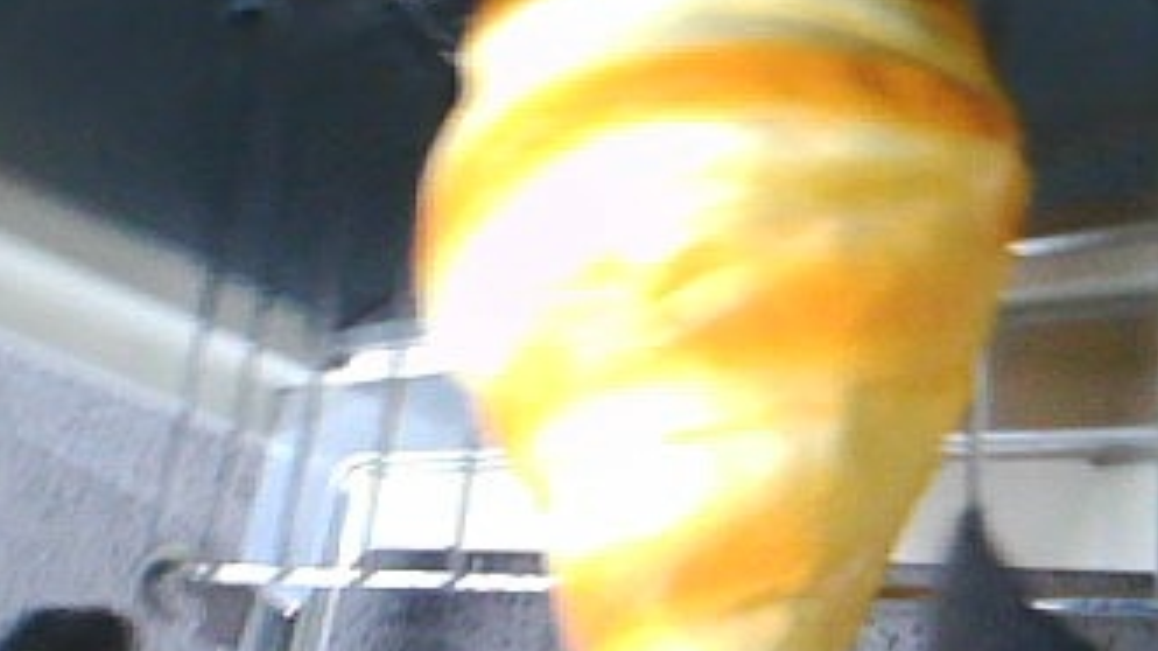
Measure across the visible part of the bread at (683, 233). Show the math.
Real span ≈ 7.4 cm
Edges: (433, 155), (987, 328)
Span in pixels = sqrt((987 - 433)^2 + (328 - 155)^2) = 580 px
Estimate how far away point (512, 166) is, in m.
0.21
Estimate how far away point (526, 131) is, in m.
0.21
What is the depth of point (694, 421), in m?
0.19
